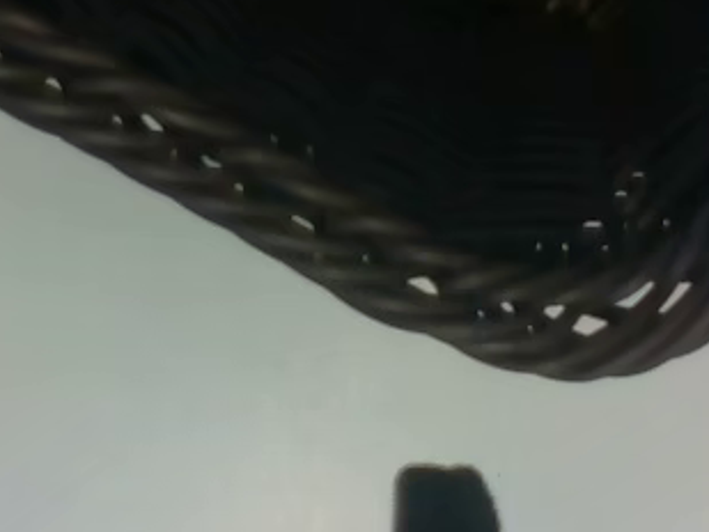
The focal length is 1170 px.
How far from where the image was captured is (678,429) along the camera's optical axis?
30.2cm

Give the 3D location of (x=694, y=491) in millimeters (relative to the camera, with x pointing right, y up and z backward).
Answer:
(83, -55, -303)

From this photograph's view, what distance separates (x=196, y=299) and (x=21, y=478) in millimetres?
70

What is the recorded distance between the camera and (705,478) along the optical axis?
30.2 centimetres

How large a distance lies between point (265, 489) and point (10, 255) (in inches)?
3.67

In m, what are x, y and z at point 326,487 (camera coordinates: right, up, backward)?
(-0.007, -0.058, -0.312)

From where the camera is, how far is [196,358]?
0.31 meters

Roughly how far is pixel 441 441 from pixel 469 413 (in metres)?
0.01

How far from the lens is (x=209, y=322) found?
0.31 m

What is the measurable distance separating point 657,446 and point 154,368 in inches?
5.10

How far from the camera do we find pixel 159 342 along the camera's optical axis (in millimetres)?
314

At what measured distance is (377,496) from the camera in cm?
31.0

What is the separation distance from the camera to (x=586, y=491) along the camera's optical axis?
1.003ft

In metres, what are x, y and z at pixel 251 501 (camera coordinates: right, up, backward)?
(-0.027, -0.062, -0.314)

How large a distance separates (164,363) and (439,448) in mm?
76

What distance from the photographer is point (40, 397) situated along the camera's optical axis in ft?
1.04

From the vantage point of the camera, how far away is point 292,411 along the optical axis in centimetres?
31.2
